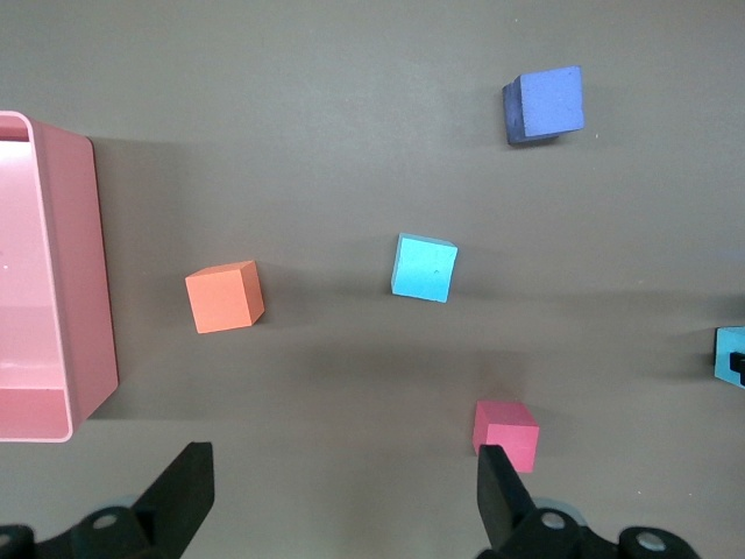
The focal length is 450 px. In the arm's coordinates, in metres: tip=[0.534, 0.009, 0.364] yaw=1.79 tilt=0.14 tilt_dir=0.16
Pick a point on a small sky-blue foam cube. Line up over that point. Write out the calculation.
Small sky-blue foam cube: pixel (425, 261)
Going straight down, the gripper lands at: (369, 264)
Offset right in the image: about 0.059 m
Offset up in the image: about 0.013 m
Image right, in the arm's axes = (cos(yaw), sin(yaw)) = (cos(1.79), sin(1.79)) = (-0.217, 0.976)
Image up, in the arm's axes = (-sin(yaw), cos(yaw)) = (-0.976, -0.217)
Move = offset right * image right + offset up * image up = 0.059 * (-0.217, 0.976) + 0.013 * (-0.976, -0.217) = (-0.025, 0.055) m
New position = tip + move = (0.534, 0.009) + (-0.025, 0.055) = (0.509, 0.064) m
Length of the move = sqrt((-0.025)^2 + 0.055^2) = 0.060 m
Lined up before the move (within 0.02 m)? 0.060 >= 0.02, so no
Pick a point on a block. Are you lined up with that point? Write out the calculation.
Block: pixel (226, 299)
Going straight down, the gripper lands at: (369, 264)
Offset right in the image: about -0.149 m
Offset up in the image: about -0.022 m
Image right, in the arm's axes = (cos(yaw), sin(yaw)) = (cos(1.79), sin(1.79)) = (-0.217, 0.976)
Image up, in the arm's axes = (-sin(yaw), cos(yaw)) = (-0.976, -0.217)
Move = offset right * image right + offset up * image up = -0.149 * (-0.217, 0.976) + (-0.022) * (-0.976, -0.217) = (0.054, -0.141) m
New position = tip + move = (0.534, 0.009) + (0.054, -0.141) = (0.588, -0.132) m
Length of the move = sqrt(0.054^2 + (-0.141)^2) = 0.151 m
Lined up (within 0.02 m)? 0.151 >= 0.02, so no
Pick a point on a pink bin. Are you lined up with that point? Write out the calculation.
Pink bin: pixel (71, 338)
Going straight down, the gripper lands at: (369, 264)
Offset right in the image: about -0.301 m
Offset up in the image: about -0.051 m
Image right, in the arm's axes = (cos(yaw), sin(yaw)) = (cos(1.79), sin(1.79)) = (-0.217, 0.976)
Image up, in the arm's axes = (-sin(yaw), cos(yaw)) = (-0.976, -0.217)
Move = offset right * image right + offset up * image up = -0.301 * (-0.217, 0.976) + (-0.051) * (-0.976, -0.217) = (0.115, -0.283) m
New position = tip + move = (0.534, 0.009) + (0.115, -0.283) = (0.649, -0.274) m
Length of the move = sqrt(0.115^2 + (-0.283)^2) = 0.305 m
Lined up (within 0.02 m)? 0.305 >= 0.02, so no
